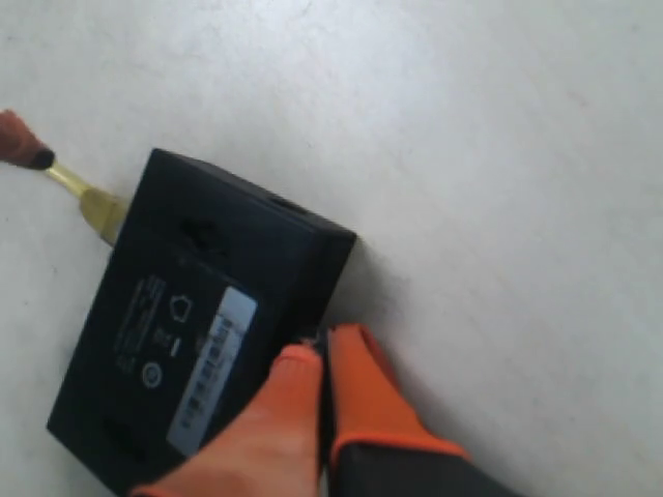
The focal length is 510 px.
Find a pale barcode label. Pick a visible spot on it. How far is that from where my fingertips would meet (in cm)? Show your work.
Where the fingertips would meet: pixel (328, 365), depth ≈ 12.0 cm
Pale barcode label: pixel (233, 318), depth ≈ 10.2 cm
Ahead = object depth - fingertip depth = 10.2 - 12.0 = -1.8 cm
Right of the fingertips ≈ -1.9 cm
Down from the fingertips ≈ -1.4 cm
Straight-line distance = √(ahead² + right² + down²) = √((-1.8)² + (-1.9)² + (-1.4)²) = 3.0 cm
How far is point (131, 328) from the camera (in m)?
0.114
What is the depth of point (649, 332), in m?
0.103
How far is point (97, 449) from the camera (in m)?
0.117
